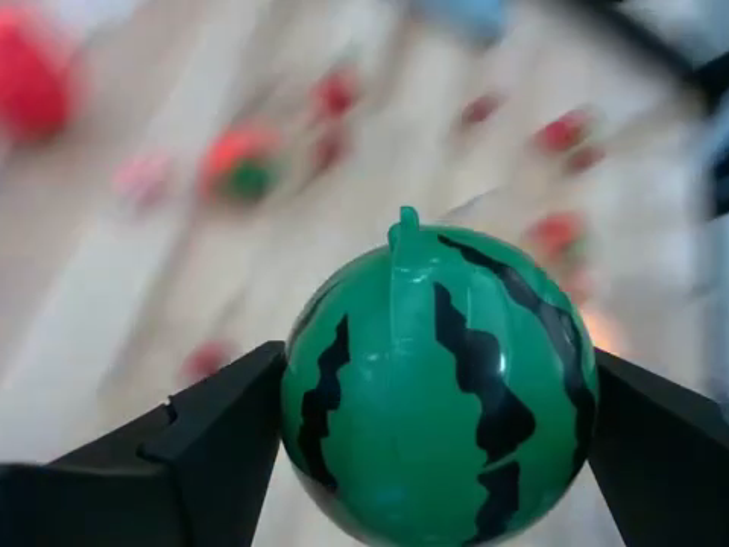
Operator: What's the distance between point (708,366) and the toy watermelon at (433,385), in m?
Robot: approx. 0.528 m
Operator: The toy watermelon at (433,385) is how far from the camera, in m?
Robot: approx. 0.075 m
Operator: Point (75,353) — depth, in m?
Robot: approx. 0.269 m
Operator: Estimate how far from the lens point (504,87) is. Measure in m.
Robot: approx. 0.492 m
Operator: Determine whether point (664,227) is positioned farther from the camera than point (568,280). Return a boolean.
Robot: true
Operator: How far off is point (655,456) from whoever took this picture, in m?
Robot: approx. 0.074 m
